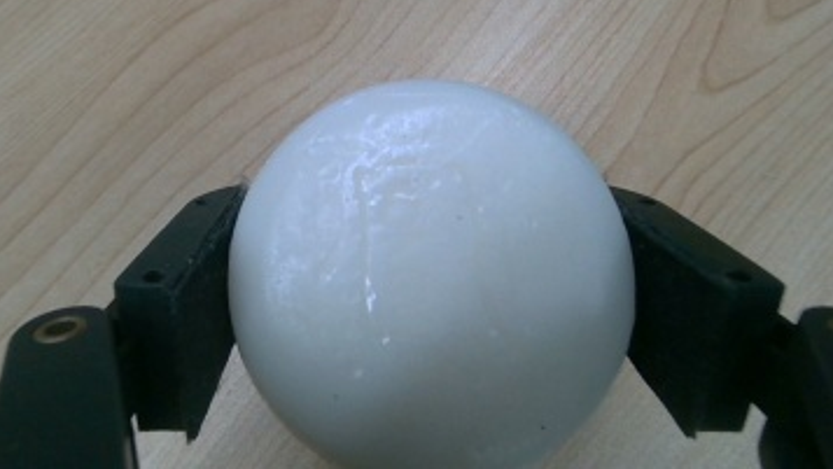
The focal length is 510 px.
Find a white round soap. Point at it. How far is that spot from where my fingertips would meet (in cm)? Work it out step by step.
Where the fingertips would meet: at (407, 222), depth ≈ 11.4 cm
White round soap: at (435, 295), depth ≈ 7.0 cm
Forward = object depth - fingertip depth = 7.0 - 11.4 = -4.4 cm
Right of the fingertips ≈ 0.0 cm
Down from the fingertips ≈ 0.7 cm
Total distance = √(forward² + right² + down²) = √((-4.4)² + 0.0² + 0.7²) = 4.5 cm
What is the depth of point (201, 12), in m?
0.153
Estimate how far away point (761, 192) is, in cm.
12.6
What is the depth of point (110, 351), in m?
0.061
